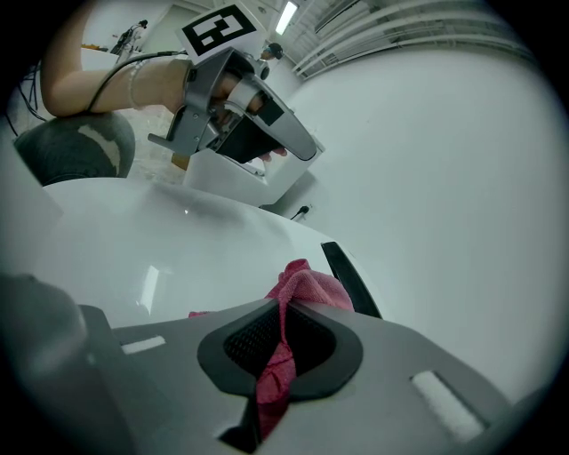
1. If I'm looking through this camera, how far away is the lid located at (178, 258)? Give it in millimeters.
102 millimeters
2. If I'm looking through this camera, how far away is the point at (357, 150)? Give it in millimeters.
572 millimeters
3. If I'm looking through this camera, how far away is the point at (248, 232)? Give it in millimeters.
178 millimeters
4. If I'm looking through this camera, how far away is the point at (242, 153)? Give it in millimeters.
158 millimeters
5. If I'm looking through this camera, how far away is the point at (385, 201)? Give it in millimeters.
402 millimeters
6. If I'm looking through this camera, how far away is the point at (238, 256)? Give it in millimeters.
144 millimeters
